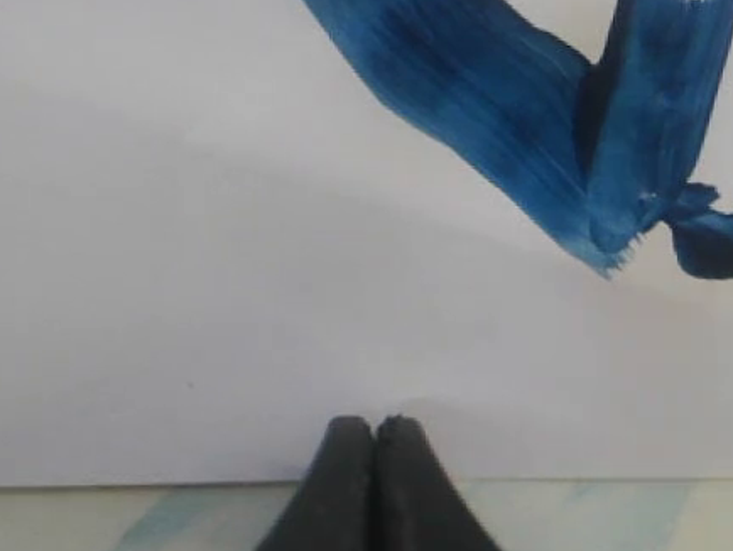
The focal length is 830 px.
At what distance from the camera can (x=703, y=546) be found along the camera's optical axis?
0.14m

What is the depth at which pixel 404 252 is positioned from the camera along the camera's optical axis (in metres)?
0.14

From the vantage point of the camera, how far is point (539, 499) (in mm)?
133

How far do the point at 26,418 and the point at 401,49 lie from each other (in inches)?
3.29

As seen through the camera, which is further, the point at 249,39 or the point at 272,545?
the point at 249,39

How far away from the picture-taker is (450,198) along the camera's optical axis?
0.14 meters

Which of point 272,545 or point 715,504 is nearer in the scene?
point 272,545

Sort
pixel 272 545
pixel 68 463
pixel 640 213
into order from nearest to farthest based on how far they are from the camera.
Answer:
1. pixel 272 545
2. pixel 68 463
3. pixel 640 213

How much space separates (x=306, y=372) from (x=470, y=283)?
3.1 centimetres

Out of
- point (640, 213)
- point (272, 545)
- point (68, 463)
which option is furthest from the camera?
point (640, 213)

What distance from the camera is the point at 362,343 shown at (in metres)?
0.13

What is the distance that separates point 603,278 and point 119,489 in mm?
85

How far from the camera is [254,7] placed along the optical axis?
142 mm

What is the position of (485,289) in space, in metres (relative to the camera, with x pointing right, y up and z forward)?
(0.020, -0.002, 0.138)

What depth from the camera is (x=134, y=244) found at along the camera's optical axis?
131mm

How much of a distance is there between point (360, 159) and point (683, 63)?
6.1 cm

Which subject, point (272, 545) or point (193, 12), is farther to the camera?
point (193, 12)

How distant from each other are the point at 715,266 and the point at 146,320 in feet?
0.32

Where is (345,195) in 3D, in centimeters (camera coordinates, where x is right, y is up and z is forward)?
(-0.4, 1.3, 13.8)

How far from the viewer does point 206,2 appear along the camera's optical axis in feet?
0.46

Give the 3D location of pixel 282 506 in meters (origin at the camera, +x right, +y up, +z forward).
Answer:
(-0.013, -0.035, 0.126)

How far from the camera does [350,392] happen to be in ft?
0.43

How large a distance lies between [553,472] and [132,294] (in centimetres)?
7.2
